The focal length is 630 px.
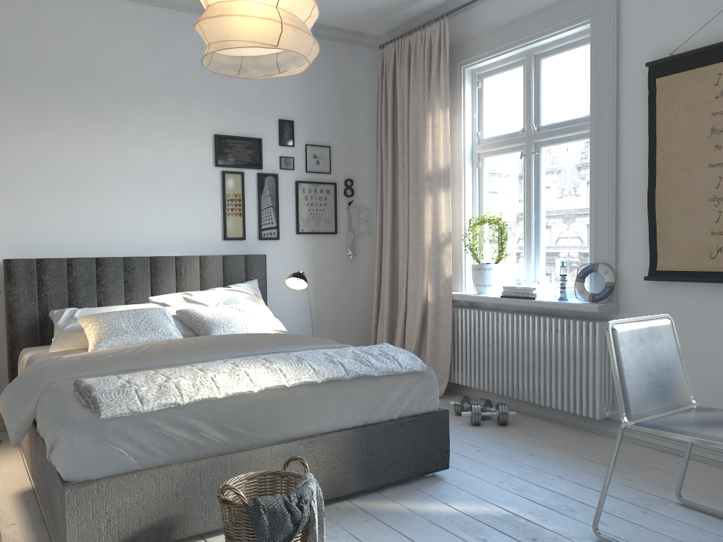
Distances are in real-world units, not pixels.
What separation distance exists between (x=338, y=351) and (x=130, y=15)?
9.32ft

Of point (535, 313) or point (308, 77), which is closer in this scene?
point (535, 313)

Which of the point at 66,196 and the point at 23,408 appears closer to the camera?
the point at 23,408

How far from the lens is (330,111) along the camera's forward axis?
16.5 ft

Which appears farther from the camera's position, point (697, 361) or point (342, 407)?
point (697, 361)

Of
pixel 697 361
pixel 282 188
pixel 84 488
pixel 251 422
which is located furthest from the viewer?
pixel 282 188

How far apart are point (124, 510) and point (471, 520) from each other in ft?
4.24

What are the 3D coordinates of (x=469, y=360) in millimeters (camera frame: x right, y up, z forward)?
(746, -544, 4337)

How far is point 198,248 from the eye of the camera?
177 inches

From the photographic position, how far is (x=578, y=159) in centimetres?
383

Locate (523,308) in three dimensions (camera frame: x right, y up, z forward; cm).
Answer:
(106, -17, 409)

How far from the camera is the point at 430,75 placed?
14.6 ft

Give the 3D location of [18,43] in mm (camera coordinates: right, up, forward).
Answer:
(-2099, 1462, 3826)

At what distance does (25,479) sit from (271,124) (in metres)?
2.93

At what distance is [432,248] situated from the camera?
443cm

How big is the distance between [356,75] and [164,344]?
9.85 ft

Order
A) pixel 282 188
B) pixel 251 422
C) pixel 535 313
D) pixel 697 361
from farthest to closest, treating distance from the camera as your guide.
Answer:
pixel 282 188 > pixel 535 313 > pixel 697 361 > pixel 251 422

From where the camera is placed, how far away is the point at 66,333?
3.51 m

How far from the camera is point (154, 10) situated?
14.0 feet

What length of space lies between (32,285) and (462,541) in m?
2.93

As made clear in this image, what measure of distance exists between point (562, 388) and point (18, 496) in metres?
2.89

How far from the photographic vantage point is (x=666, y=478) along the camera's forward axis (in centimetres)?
287

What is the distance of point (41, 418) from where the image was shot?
2409 millimetres
